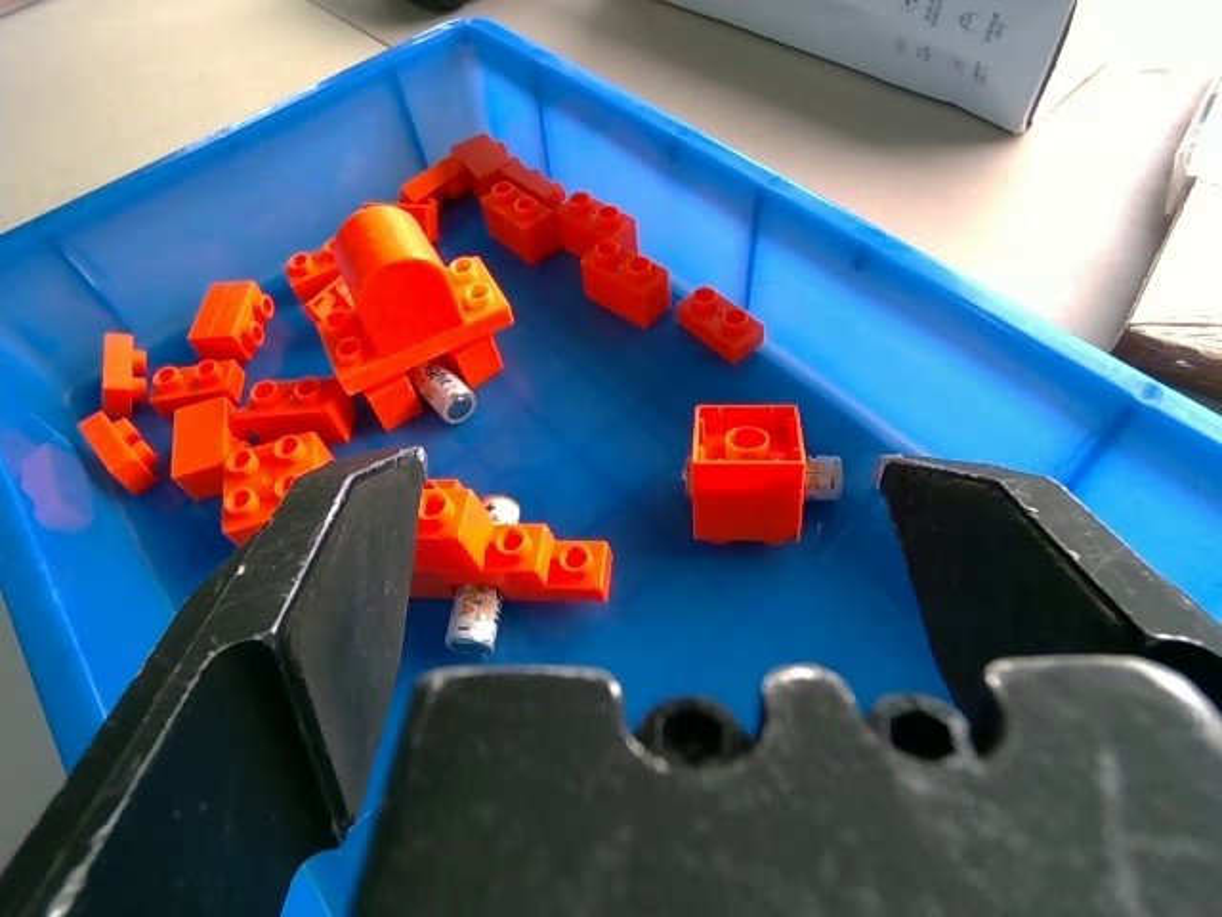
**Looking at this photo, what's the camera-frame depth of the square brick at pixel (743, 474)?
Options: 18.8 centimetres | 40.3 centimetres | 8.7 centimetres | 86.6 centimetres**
18.8 centimetres

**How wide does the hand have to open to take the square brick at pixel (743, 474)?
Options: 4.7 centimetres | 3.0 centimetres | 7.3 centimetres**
3.0 centimetres

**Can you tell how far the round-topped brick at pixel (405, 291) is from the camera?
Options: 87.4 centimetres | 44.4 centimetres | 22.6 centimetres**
22.6 centimetres

